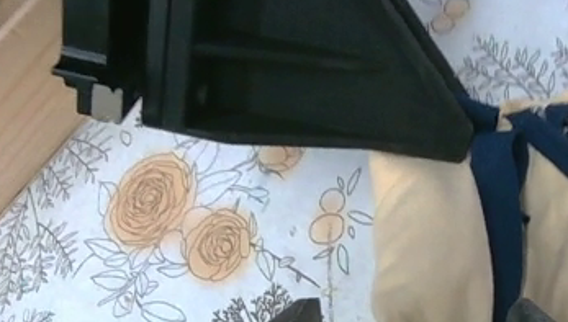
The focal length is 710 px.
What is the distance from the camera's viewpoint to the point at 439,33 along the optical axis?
0.813 feet

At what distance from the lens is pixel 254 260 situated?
243 mm

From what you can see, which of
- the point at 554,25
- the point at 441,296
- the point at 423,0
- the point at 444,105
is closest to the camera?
the point at 441,296

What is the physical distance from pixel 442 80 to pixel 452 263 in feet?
0.16

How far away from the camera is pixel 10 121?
0.991 ft

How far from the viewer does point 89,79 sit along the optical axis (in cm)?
16.8

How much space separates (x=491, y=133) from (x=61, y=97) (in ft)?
0.61

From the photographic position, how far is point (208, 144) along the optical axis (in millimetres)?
279

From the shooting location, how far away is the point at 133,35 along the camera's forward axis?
6.76 inches

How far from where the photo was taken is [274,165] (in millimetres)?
257

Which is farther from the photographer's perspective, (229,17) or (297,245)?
(297,245)

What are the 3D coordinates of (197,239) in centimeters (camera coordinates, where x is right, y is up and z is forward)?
(-2.9, -2.8, 25.9)

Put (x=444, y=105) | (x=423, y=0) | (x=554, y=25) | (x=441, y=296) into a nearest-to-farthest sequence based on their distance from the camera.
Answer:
(x=441, y=296) → (x=444, y=105) → (x=554, y=25) → (x=423, y=0)

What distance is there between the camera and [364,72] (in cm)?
18.3

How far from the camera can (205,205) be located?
0.870 feet

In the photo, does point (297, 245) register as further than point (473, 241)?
Yes

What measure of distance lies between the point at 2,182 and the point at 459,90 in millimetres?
198

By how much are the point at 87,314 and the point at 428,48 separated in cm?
15.7

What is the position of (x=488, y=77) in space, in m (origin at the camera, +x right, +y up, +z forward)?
(0.067, 0.028, 0.228)

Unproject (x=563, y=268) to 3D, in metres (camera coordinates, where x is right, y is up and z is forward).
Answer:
(0.071, -0.027, 0.171)

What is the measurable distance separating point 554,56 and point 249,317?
0.13 meters
